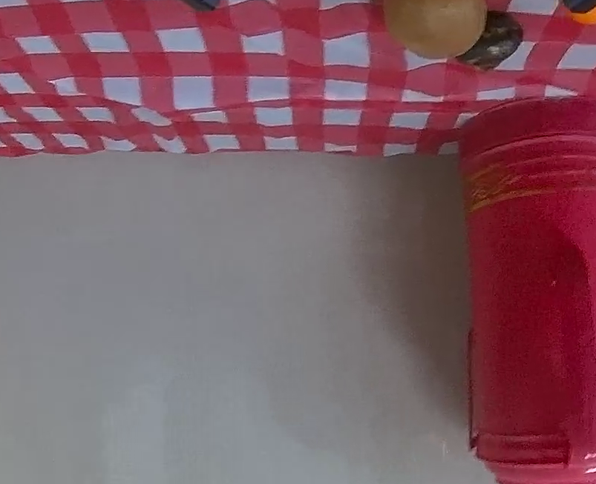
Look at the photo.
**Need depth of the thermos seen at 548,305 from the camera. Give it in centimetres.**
about 36.3 centimeters

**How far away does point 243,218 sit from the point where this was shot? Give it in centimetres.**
about 54.8 centimeters

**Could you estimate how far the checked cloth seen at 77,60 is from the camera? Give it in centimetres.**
about 36.8 centimeters

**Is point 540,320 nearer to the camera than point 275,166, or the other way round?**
point 540,320

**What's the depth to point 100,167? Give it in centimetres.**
about 56.5 centimeters

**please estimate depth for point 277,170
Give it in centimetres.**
about 55.2 centimeters

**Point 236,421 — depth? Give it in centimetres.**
about 51.5 centimeters

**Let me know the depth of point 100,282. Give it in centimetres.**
about 54.5 centimeters

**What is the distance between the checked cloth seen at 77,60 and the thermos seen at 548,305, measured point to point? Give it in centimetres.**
about 38.2 centimeters

